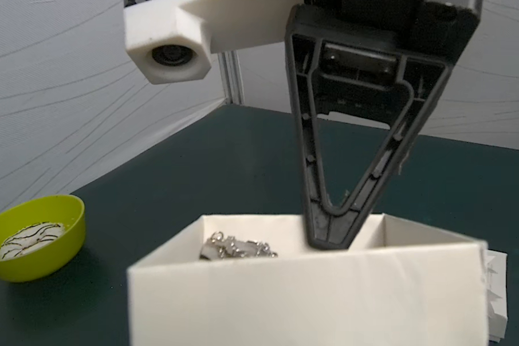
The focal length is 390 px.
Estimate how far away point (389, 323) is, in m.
0.069
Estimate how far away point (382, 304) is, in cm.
6.9
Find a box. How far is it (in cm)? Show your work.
Pixel: (308, 339)
Endpoints: (130, 334), (482, 313)
Size in pixels = sqrt((482 - 130)^2 + (334 - 313)^2) = 353 px
True size: about 6.3 cm
Depth = focal length * true size / size in pixels = 390 * 6.3 / 353 = 7.0 cm
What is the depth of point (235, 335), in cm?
6.6
